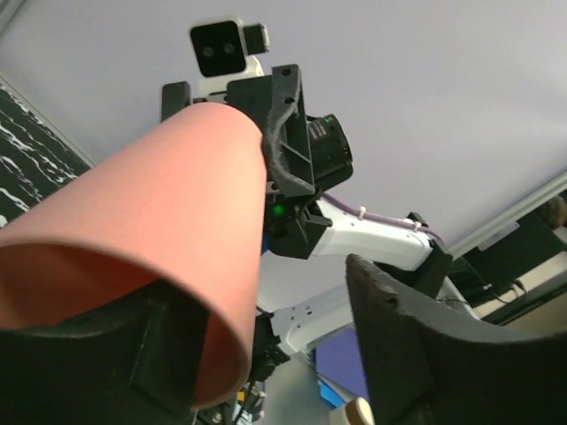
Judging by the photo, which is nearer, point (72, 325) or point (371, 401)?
point (72, 325)

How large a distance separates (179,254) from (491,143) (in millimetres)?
863

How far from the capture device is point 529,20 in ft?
2.228

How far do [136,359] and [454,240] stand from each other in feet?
3.012

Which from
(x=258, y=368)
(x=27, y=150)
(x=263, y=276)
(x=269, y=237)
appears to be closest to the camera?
(x=269, y=237)

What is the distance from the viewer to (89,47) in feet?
2.330

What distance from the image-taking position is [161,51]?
0.712 m

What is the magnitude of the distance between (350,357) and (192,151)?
1.054 metres

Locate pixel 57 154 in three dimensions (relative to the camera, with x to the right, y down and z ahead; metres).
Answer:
(-0.434, -0.117, 0.651)

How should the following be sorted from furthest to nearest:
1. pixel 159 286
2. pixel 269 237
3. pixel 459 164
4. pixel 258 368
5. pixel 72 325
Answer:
pixel 459 164, pixel 258 368, pixel 269 237, pixel 159 286, pixel 72 325

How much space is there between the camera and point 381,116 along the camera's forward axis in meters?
0.755

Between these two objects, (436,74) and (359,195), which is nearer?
(436,74)

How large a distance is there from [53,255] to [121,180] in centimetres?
4.2

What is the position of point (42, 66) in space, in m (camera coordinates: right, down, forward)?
(-0.514, -0.317, 0.725)

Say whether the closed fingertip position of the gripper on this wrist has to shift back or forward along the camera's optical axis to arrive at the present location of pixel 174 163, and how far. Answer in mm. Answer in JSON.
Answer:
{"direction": "back", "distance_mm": 33}

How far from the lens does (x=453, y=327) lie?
0.072m

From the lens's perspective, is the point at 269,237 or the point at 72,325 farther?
the point at 269,237

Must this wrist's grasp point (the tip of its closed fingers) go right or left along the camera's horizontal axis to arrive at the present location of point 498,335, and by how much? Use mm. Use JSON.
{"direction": "right", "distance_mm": 42}

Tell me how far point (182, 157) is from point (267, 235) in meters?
0.256

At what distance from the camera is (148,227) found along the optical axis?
0.280 feet

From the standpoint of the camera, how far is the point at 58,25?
0.695 meters

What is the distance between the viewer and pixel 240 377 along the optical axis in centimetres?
11.2

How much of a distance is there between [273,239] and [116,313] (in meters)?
0.296

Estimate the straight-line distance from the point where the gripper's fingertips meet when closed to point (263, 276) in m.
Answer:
0.780

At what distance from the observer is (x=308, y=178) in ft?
0.836

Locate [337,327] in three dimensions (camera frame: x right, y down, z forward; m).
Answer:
(0.086, 0.181, 0.559)

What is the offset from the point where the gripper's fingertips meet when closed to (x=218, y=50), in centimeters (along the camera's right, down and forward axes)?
(-5.4, -15.8, 13.9)
